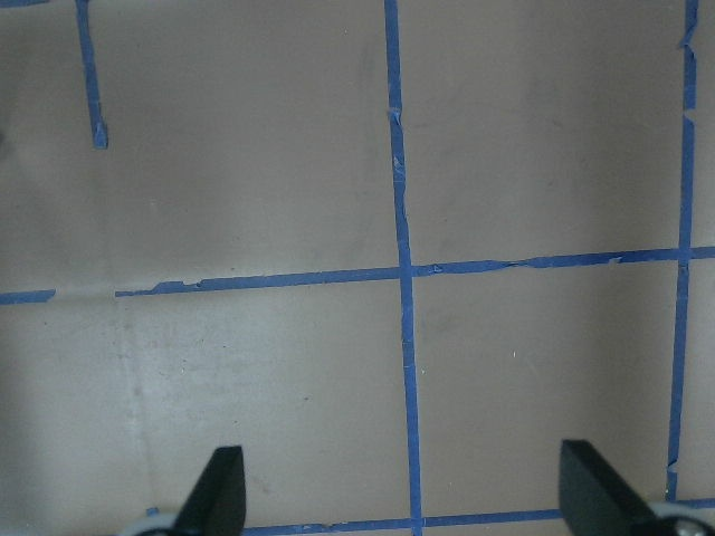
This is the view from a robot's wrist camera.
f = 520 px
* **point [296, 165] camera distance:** 0.423 meters
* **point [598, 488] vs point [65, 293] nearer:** point [598, 488]
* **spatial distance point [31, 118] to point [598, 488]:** 0.471 meters
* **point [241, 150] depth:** 0.421 meters
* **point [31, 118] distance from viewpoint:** 0.417 meters
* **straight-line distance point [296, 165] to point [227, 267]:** 0.104 meters
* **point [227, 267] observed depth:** 0.438 meters
